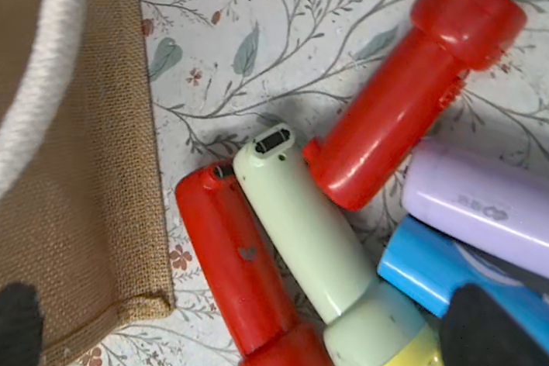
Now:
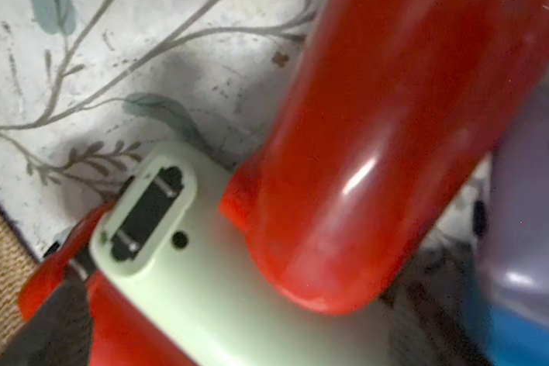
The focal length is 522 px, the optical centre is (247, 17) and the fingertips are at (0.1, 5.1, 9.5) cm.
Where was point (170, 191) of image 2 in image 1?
[284, 137]
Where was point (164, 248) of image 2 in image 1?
[275, 157]
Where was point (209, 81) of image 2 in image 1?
[304, 115]
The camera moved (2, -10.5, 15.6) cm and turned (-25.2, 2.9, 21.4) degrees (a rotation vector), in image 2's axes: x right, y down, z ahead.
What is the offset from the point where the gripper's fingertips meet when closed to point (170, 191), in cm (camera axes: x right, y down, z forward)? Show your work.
Match in image 1: (284, 137)
Lens distortion: small
Corrected for the turn = (284, 137) rotated by (25.2, -2.9, -21.4) degrees = (256, -108)
Parallax in y = -108 - 191 = -299 px
Pixels from centre = -108 - 17 = -125 px
Depth = (focal length * move down - pixels from centre * move ahead) / parallax = (522 * (-10.5) - (-125) * 15.6) / (-299) = (-5481 - (-1950)) / (-299) = -3531 / (-299) = 11.8 cm
Right of the camera ~ -1.7 cm
Down from the camera ~ 3.7 cm
Offset = (right, down, depth) - fingertips = (-1.7, 3.7, 11.8) - (0.1, 5.1, 9.5) = (-1.8, -1.4, 2.3) cm
Between the fingers? no
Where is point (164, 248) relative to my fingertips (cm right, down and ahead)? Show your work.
Match in image 1: (275, 157)
Lens distortion: small
Corrected for the turn = (275, 157) rotated by (25.2, -2.9, -21.4) degrees = (254, -86)
Parallax in y = -86 - 248 = -334 px
Pixels from centre = -86 - 17 = -103 px
Depth = (focal length * move down - pixels from centre * move ahead) / parallax = (522 * (-10.5) - (-103) * 15.6) / (-334) = (-5481 - (-1606.8)) / (-334) = -3874.2 / (-334) = 11.6 cm
Right of the camera ~ -1.9 cm
Down from the camera ~ 4.8 cm
Offset = (right, down, depth) - fingertips = (-1.9, 4.8, 11.6) - (0.1, 5.1, 9.5) = (-2.0, -0.3, 2.1) cm
Between the fingers? no
